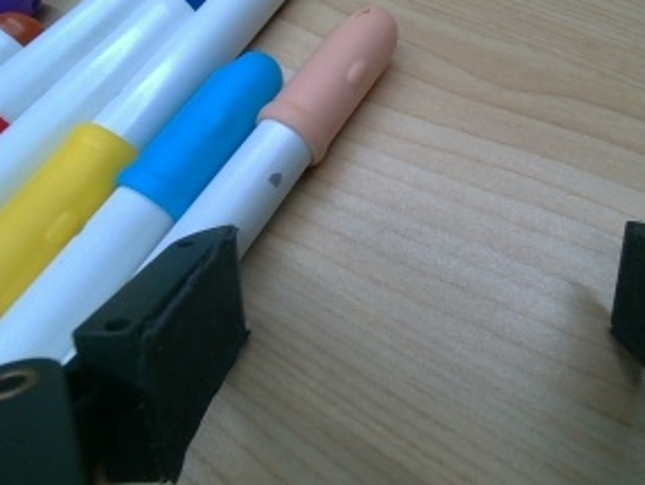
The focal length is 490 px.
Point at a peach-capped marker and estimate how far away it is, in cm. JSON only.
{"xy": [303, 118], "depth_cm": 11.0}
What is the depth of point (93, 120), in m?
0.106
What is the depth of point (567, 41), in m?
0.142
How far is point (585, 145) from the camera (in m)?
0.124
